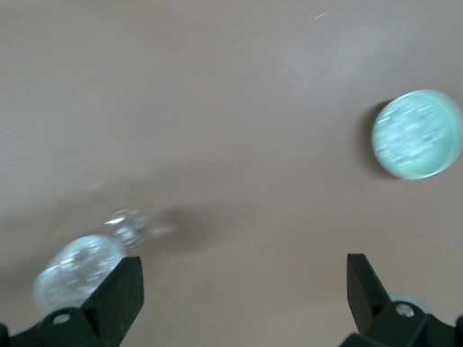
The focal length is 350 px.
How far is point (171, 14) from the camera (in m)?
0.545
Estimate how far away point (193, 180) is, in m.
0.565
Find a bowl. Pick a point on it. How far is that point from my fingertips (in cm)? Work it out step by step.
Where the fingertips would meet: pixel (245, 261), depth ≈ 16.4 cm
Bowl: pixel (420, 134), depth ≈ 55.7 cm
Forward = object depth − fingertip depth = 55.7 − 16.4 = 39.3 cm
Right of the fingertips ≈ 25.5 cm
Down from the fingertips ≈ -6.0 cm
Straight-line distance = √(forward² + right² + down²) = √(39.3² + 25.5² + (-6.0)²) = 47.2 cm
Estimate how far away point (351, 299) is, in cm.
14.2
